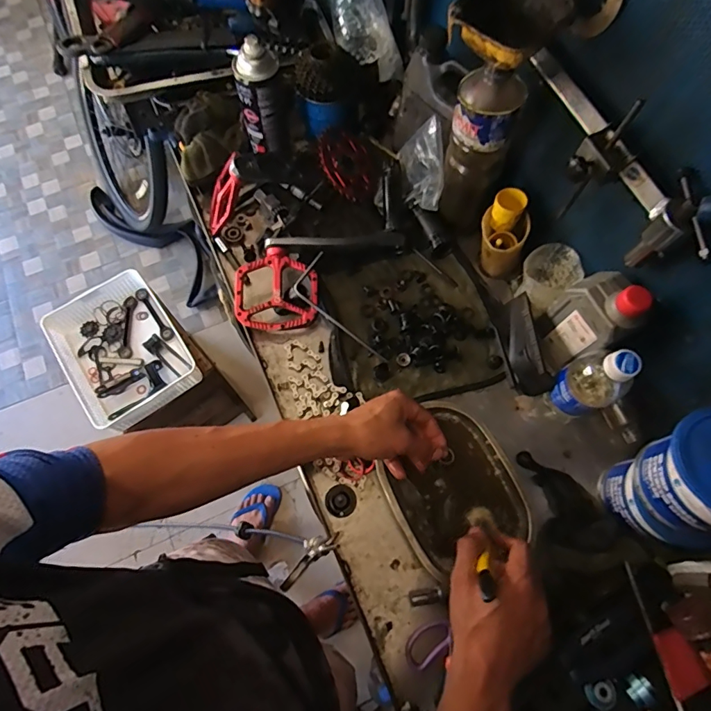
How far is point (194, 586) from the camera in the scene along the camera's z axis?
0.462 meters

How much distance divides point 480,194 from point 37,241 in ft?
5.892

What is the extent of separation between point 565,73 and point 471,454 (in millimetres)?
443

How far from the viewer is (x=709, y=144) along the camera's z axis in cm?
39.0

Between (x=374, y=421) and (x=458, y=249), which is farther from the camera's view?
(x=458, y=249)

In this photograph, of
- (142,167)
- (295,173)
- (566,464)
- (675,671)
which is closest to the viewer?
(675,671)

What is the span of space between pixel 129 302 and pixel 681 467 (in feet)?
3.831

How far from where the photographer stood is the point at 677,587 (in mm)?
485

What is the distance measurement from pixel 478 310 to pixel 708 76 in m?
0.345

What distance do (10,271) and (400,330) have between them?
5.611 ft

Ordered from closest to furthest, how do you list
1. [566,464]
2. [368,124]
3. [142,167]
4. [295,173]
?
[566,464] < [295,173] < [368,124] < [142,167]

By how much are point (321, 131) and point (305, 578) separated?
3.721 feet

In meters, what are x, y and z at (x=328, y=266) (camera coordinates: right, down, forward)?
(-0.039, -0.130, 0.666)

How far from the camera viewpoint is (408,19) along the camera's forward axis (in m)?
0.694

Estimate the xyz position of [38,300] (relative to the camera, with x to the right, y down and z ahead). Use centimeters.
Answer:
(-115.2, -19.8, 166.1)

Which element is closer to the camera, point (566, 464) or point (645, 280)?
point (645, 280)

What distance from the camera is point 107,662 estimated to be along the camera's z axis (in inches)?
9.77

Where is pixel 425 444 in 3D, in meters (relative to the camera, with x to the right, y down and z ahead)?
(0.078, 0.100, 0.514)

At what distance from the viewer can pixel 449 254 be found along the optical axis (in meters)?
0.686

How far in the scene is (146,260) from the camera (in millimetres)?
1696

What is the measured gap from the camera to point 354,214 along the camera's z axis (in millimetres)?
716

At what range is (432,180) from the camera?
65.4 centimetres

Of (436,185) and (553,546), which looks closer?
(553,546)
